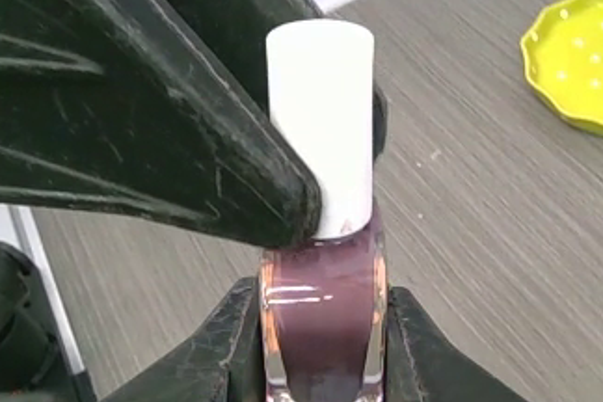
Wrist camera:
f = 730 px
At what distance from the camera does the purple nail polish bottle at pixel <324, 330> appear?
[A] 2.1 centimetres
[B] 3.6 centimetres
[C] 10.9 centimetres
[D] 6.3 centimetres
C
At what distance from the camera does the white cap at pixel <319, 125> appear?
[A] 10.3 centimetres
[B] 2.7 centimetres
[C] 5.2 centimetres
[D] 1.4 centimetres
A
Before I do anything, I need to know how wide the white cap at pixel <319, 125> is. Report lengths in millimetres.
14 millimetres.
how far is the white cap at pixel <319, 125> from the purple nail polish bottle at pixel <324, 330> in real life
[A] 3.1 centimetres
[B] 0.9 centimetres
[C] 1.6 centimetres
A
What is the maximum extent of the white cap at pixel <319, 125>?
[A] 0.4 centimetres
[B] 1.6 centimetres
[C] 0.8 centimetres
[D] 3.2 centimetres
D
